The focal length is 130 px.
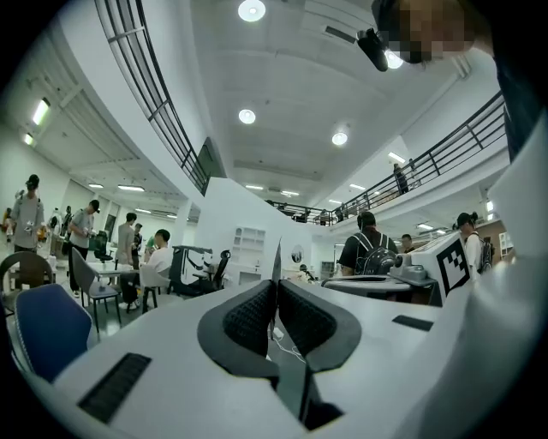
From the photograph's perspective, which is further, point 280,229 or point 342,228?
point 342,228

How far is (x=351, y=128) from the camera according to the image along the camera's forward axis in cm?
410.7

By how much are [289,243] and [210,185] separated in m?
3.72

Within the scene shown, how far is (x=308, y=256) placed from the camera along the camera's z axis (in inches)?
187.21

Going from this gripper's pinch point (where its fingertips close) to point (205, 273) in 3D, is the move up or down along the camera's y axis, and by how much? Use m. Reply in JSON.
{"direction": "down", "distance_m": 1.376}

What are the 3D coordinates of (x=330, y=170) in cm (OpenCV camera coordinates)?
(318.3, -267.9, 678.6)

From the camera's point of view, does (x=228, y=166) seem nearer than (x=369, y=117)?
No

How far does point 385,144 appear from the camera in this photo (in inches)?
146.60

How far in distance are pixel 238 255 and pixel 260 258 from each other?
0.72 metres

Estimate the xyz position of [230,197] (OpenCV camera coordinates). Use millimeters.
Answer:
(-1579, -726, 4591)

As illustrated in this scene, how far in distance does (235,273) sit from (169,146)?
12.414 feet

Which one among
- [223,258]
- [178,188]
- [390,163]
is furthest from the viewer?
[390,163]

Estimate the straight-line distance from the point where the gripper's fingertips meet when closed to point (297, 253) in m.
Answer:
4.78

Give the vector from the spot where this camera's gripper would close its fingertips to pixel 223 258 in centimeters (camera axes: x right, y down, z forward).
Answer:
(-93.9, 70.0, 212.0)

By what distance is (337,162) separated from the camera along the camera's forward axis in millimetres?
6090

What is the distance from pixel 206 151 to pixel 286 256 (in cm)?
659.5

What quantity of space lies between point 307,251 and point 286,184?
5425 mm

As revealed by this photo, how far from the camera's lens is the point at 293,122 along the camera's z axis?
4508 millimetres

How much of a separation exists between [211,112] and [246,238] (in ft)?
14.67

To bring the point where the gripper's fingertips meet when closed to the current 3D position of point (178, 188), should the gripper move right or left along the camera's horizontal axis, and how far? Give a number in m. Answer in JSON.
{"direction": "left", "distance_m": 2.414}

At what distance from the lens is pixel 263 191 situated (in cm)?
963.2

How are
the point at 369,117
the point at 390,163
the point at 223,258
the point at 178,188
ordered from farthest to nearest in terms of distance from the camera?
the point at 390,163, the point at 369,117, the point at 178,188, the point at 223,258

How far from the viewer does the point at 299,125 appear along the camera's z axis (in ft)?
15.14

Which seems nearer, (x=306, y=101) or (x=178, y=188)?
(x=178, y=188)

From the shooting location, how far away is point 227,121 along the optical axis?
15.096 feet

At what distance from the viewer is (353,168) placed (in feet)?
19.62

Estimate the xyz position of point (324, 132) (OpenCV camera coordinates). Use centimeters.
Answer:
(211.1, -357.9, 469.8)
